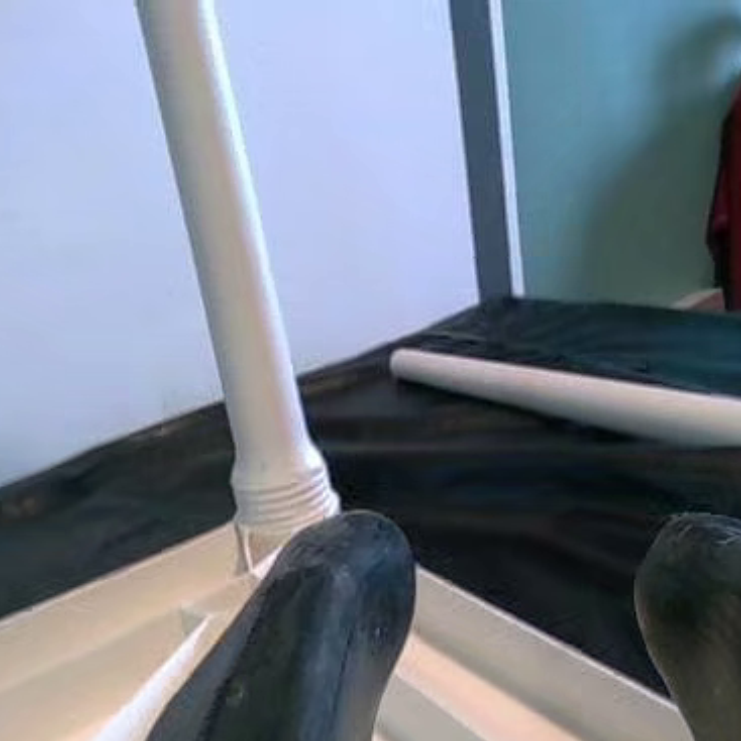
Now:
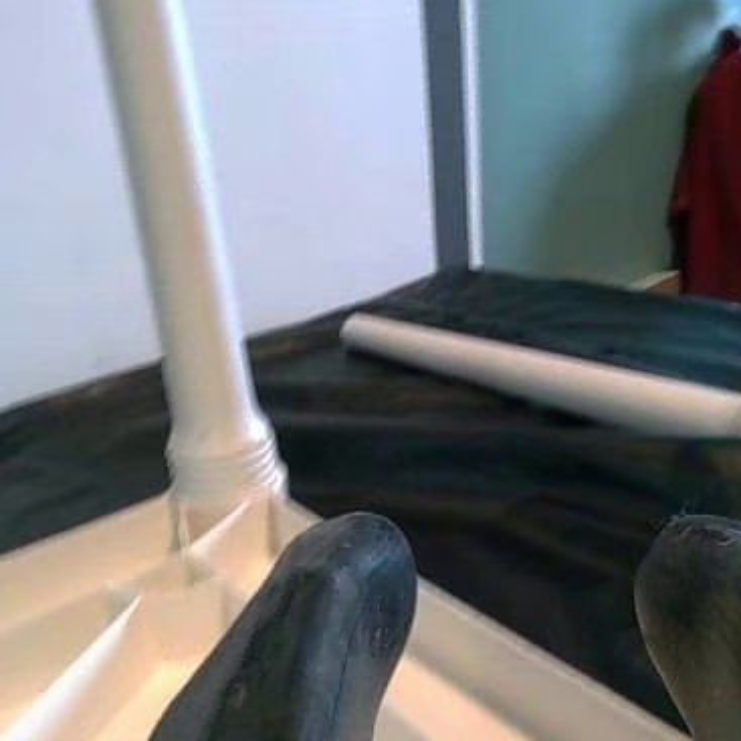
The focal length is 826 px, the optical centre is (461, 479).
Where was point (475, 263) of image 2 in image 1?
[517, 292]
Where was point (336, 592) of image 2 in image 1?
on the gripper
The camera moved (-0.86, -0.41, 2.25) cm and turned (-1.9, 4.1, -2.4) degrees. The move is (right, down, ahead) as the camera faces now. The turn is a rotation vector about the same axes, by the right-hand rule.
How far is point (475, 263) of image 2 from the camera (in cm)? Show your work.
Match in image 1: (517, 292)
Lens distortion: small
Corrected for the turn = (517, 292) rotated by (1.9, -4.1, 2.4) degrees = (466, 265)
Parallax in x = 466 - 475 = -9 px, too small to triangulate
Estimated depth: about 91.0 cm
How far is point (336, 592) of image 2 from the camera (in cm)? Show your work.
Match in image 1: it moves with the camera, so can't triangulate
Estimated depth: about 7.7 cm
